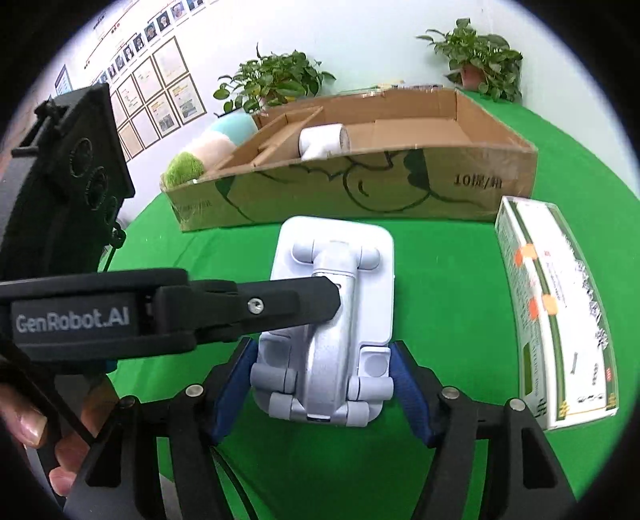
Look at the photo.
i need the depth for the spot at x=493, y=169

approximately 14.4 cm

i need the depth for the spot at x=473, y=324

approximately 13.5 cm

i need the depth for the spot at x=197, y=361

approximately 16.3 cm

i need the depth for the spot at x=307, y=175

approximately 19.4 cm

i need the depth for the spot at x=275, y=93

approximately 77.3 cm

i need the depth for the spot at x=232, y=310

approximately 6.4 cm

